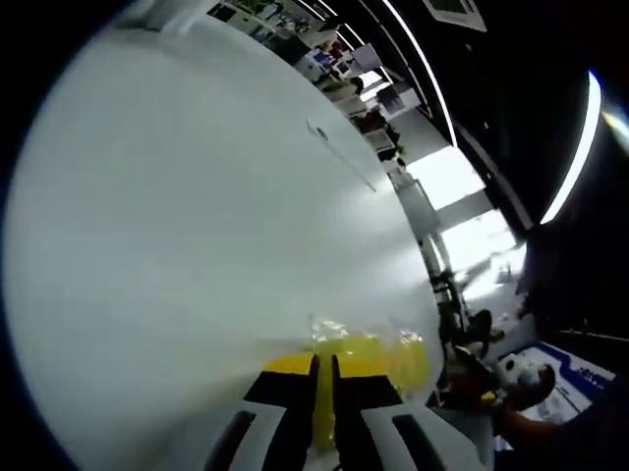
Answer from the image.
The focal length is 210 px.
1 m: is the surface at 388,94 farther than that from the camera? Yes.
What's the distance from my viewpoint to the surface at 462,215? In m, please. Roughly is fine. Roughly 4.1 m.
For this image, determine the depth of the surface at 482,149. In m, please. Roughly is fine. Roughly 3.0 m.
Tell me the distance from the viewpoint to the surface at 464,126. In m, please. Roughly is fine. Roughly 3.2 m.
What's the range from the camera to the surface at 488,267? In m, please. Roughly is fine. Roughly 0.9 m.
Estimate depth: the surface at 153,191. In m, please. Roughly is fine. Roughly 0.1 m.
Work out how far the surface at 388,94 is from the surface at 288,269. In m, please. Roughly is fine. Roughly 3.7 m.
